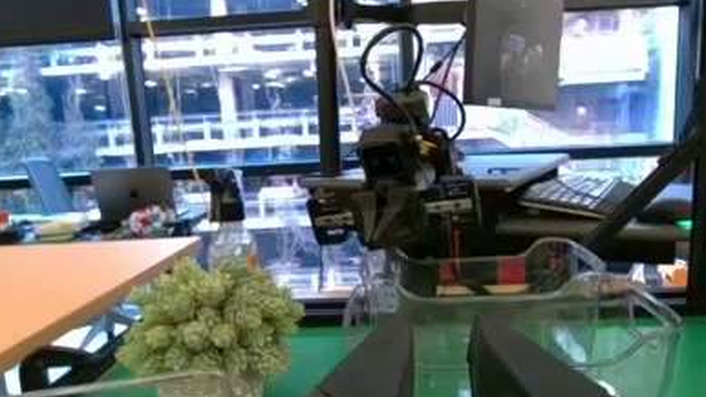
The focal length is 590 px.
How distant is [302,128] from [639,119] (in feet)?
6.21

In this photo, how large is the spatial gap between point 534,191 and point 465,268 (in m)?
0.54

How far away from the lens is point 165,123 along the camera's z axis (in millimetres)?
3347

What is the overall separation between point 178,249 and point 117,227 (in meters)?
1.13

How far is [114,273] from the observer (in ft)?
3.63

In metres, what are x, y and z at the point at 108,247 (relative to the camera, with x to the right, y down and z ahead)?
(-0.562, 0.115, 1.373)

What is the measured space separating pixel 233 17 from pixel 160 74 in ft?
1.68

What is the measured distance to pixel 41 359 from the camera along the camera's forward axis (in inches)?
25.27

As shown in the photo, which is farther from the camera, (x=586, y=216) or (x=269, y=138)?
(x=269, y=138)

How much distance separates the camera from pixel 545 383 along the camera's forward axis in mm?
74

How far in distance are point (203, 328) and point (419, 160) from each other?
27.9 cm

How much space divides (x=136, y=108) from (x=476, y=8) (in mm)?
2698

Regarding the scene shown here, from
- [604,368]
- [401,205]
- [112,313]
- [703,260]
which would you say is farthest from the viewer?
[112,313]

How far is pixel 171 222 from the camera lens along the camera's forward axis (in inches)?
89.77

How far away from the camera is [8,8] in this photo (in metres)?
3.26

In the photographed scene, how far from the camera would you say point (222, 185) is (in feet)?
2.07

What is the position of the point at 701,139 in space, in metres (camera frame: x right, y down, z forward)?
(0.413, -0.069, 0.692)

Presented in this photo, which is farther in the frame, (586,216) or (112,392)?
(586,216)

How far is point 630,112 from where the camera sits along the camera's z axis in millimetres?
3311

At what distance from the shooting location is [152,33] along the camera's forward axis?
3.27m

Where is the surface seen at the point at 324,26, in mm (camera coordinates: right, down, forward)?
(-61, -374, 1328)

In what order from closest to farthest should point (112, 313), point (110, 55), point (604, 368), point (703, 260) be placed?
point (604, 368) < point (703, 260) < point (112, 313) < point (110, 55)

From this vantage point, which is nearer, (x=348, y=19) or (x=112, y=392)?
(x=112, y=392)
